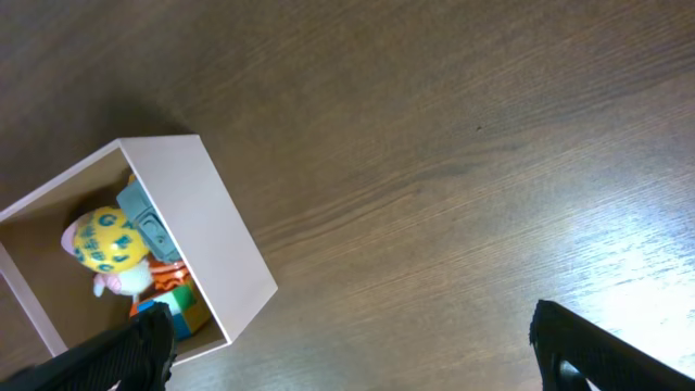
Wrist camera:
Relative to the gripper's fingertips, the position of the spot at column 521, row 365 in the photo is lower.
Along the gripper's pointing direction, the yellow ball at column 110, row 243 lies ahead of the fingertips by 197 millimetres.
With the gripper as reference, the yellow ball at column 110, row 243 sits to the left.
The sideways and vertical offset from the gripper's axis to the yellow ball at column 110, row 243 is 214 millimetres to the left and 102 millimetres down.
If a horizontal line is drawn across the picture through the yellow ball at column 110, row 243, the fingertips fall below it.
